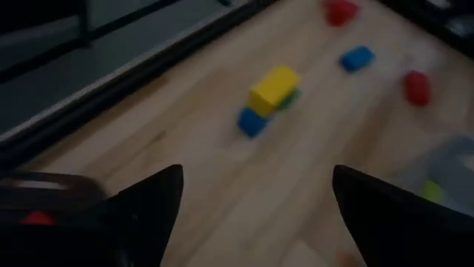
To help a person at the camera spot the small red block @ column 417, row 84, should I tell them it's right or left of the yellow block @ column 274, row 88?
Right.
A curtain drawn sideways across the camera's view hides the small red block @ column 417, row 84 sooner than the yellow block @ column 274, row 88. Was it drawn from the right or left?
Right.
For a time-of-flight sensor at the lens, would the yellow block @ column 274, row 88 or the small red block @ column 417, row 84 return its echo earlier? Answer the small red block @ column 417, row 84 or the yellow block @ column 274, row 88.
The yellow block.
